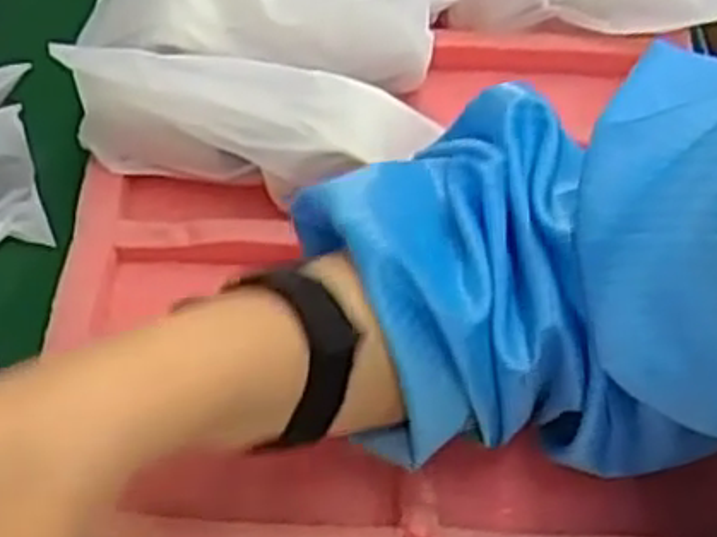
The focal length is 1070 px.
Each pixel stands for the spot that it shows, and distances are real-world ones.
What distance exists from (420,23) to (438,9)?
0.231 feet

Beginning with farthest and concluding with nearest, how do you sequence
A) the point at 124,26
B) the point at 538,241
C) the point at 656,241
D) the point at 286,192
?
the point at 124,26 → the point at 286,192 → the point at 538,241 → the point at 656,241

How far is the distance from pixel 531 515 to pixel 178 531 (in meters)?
0.147

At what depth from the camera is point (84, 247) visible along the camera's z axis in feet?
1.728

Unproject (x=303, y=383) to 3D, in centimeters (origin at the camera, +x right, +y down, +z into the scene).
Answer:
(-1.9, 4.0, 36.2)

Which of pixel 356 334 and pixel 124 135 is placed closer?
pixel 356 334

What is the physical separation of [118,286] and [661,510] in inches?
10.74

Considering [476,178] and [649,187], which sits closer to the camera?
[649,187]

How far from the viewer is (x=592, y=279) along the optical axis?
367 mm

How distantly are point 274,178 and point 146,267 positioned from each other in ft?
0.255

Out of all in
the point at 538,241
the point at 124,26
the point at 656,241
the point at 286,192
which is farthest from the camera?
the point at 124,26

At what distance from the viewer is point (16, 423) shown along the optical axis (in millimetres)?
298

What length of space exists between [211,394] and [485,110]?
7.67 inches

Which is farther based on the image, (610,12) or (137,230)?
(610,12)

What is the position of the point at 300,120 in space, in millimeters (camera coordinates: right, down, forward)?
(-28, -70, 518)

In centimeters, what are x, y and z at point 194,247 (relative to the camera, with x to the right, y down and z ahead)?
(-8.2, -1.0, 53.1)

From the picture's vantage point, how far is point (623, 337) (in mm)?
362

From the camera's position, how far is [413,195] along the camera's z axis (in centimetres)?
43.3

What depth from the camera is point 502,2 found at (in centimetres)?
64.3

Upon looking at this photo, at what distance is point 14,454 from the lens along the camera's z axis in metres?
0.295

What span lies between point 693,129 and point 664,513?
16.7 cm

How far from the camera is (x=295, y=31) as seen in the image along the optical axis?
22.29 inches

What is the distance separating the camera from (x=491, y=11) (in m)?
0.644
